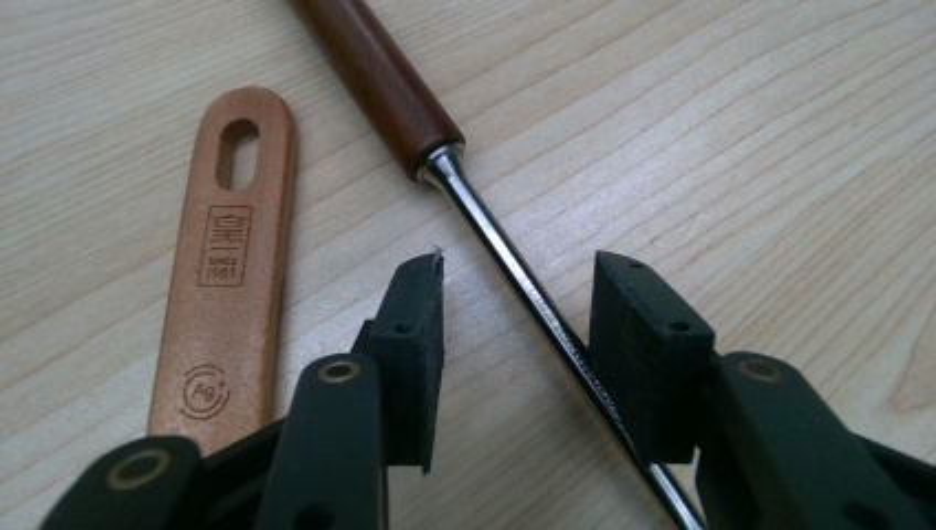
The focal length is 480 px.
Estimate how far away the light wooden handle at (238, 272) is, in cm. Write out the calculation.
True size: about 2.5 cm
Endpoints: (175, 262), (282, 279)
Size in the image = sqrt((282 - 175)^2 + (279 - 262)^2) = 108 px
Depth = focal length * true size / size in the image = 480 * 2.5 / 108 = 11.1 cm
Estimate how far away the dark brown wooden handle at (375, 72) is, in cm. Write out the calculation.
True size: about 1.6 cm
Endpoints: (349, 91), (401, 54)
Size in the image = sqrt((401 - 349)^2 + (91 - 54)^2) = 64 px
Depth = focal length * true size / size in the image = 480 * 1.6 / 64 = 12.0 cm
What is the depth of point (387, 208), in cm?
12.6
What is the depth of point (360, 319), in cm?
11.9
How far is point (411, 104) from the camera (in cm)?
11.5
